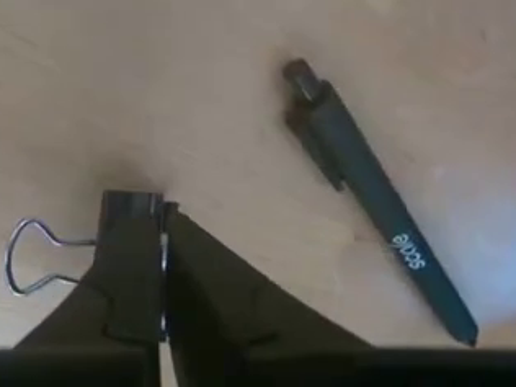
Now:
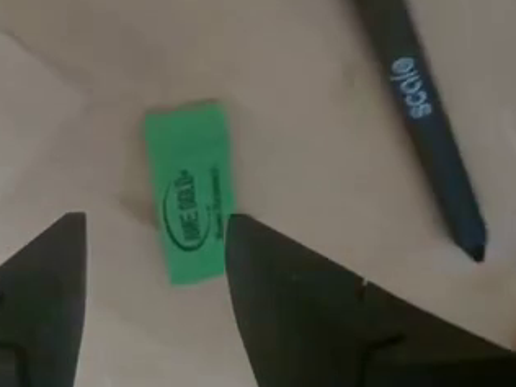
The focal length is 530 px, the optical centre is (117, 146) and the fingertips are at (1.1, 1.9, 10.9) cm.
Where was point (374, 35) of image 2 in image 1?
[376, 221]
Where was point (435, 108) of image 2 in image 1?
[429, 262]
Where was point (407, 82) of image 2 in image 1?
[405, 248]
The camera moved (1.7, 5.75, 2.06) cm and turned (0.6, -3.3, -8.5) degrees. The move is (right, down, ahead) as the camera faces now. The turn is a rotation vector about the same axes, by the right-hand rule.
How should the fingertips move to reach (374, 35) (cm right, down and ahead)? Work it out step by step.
In image 1: (376, 221)
Lens distortion: small
With the camera's turn undone = (376, 221) rotated by (-0.6, 3.3, 8.5) degrees = (400, 270)
Parallax in y = 270 - 35 = 235 px
Pixels from centre = 270 - 146 = 124 px
Depth = (focal length * move down - pixels from centre * move ahead) / parallax = (530 * 5.75 - 124 * 2.06) / 235 = (3047.5 - 255.44) / 235 = 2792.06 / 235 = 11.9 cm
Right of the camera = (x - centre x) * depth / focal length = (374 - 117) * 11.9 / 530 = 5.8 cm
Down from the camera = (y - centre y) * depth / focal length = (35 - 146) * 11.9 / 530 = -2.5 cm
From the fingertips = (right, down, depth) - fingertips = (5.8, -2.5, 11.9) - (1.1, 1.9, 10.9) = (4.7, -4.4, 1.0) cm
Between the fingers? no
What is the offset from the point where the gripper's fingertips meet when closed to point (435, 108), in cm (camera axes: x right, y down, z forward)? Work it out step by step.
In image 1: (429, 262)
Lens distortion: small
With the camera's turn undone = (429, 262) rotated by (-0.6, 3.3, 8.5) degrees = (450, 321)
Parallax in y = 321 - 108 = 213 px
Pixels from centre = 321 - 146 = 175 px
Depth = (focal length * move down - pixels from centre * move ahead) / parallax = (530 * 5.75 - 175 * 2.06) / 213 = (3047.5 - 360.5) / 213 = 2687 / 213 = 12.6 cm
Right of the camera = (x - centre x) * depth / focal length = (435 - 117) * 12.6 / 530 = 7.6 cm
Down from the camera = (y - centre y) * depth / focal length = (108 - 146) * 12.6 / 530 = -0.9 cm
From the fingertips = (right, down, depth) - fingertips = (7.6, -0.9, 12.6) - (1.1, 1.9, 10.9) = (6.5, -2.8, 1.7) cm
Between the fingers? no
